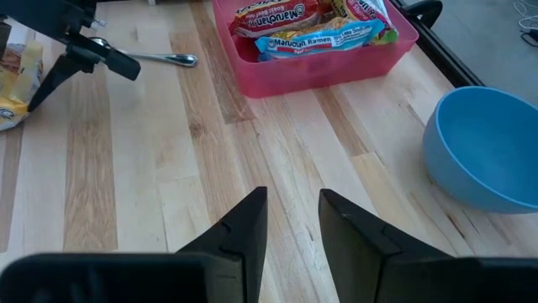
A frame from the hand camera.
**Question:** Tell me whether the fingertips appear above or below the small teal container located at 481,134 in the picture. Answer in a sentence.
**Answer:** The fingertips appear below the small teal container located at 481,134 in the picture.

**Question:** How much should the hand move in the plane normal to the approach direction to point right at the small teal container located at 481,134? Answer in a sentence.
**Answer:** The in-plane displacement from the gripper axis to the small teal container located at 481,134 amounts to 25.6 centimeters to the right and 4.3 centimeters down.

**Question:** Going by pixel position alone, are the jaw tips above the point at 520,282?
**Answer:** Yes.

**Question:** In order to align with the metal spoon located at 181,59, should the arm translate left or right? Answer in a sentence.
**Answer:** To center on the metal spoon located at 181,59, the arm must translate left.

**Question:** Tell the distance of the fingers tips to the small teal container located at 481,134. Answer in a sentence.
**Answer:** The distance separating the small teal container located at 481,134 from the fingertips is 34.9 centimeters.

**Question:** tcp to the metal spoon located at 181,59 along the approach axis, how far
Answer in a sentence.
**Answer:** Looking down the gripper's axis, the fingertips are behind the metal spoon located at 181,59 by 31.0 centimeters.

